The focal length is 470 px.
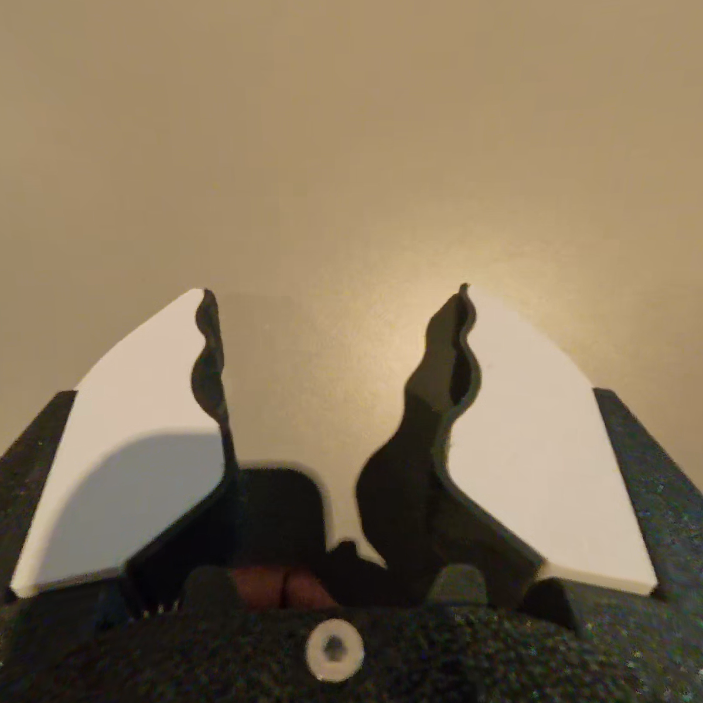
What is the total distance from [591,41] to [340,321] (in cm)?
13.0

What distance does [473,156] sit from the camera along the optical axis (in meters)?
0.15

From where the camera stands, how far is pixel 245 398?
0.14 metres

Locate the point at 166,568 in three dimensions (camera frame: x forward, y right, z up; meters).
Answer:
(0.065, -0.025, -0.029)

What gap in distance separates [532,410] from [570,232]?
85 millimetres

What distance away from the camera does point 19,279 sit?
0.481 feet

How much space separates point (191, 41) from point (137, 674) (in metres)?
0.18

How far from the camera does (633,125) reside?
0.505 feet

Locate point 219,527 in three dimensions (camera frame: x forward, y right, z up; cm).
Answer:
(7.1, -2.0, -2.6)

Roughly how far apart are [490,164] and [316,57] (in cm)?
7.1

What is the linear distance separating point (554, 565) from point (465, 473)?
1.7 cm

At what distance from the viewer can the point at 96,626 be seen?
2.21 inches

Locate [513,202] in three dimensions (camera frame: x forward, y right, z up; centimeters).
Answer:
(15.0, 5.2, 4.8)

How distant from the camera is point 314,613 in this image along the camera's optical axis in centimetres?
5.4

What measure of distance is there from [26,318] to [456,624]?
150mm

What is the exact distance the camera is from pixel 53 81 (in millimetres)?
158

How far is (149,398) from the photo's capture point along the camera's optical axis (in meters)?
0.09

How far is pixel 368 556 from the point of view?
0.438ft
